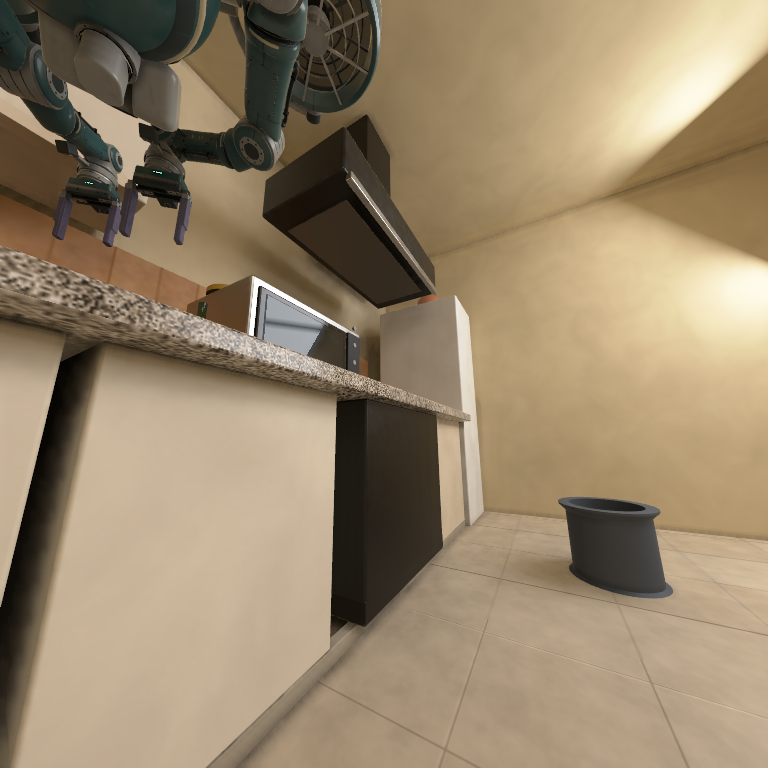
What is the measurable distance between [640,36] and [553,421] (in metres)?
2.588

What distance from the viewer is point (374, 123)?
6.843 ft

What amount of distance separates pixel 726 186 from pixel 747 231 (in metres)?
0.445

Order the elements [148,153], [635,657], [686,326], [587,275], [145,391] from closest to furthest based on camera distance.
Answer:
[145,391], [148,153], [635,657], [686,326], [587,275]

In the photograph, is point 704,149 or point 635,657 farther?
point 704,149

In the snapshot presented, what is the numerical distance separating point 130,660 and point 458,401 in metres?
2.299

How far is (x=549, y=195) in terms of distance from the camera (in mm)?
2707

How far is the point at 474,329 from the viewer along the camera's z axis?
3138 mm

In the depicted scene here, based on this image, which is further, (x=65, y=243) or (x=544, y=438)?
(x=544, y=438)

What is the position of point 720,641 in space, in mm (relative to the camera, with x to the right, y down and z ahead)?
(1135, 868, 942)

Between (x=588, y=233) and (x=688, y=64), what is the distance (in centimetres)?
111.8

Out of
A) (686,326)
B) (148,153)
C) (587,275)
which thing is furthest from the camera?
(587,275)

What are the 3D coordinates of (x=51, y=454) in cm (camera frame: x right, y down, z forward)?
(-60.0, 12.7, 50.4)

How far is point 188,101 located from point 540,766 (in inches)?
125.75

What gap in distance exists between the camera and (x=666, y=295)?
2368 mm

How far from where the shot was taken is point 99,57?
334 millimetres

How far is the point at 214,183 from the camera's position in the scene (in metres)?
1.823

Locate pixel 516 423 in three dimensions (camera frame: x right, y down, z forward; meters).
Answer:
(1.309, 0.390, 2.760)

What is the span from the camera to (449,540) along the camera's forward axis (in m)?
1.880

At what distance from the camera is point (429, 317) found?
2.760 m

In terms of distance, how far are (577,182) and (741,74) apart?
945mm

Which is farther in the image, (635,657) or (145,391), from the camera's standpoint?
(635,657)

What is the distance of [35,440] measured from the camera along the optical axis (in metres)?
0.401
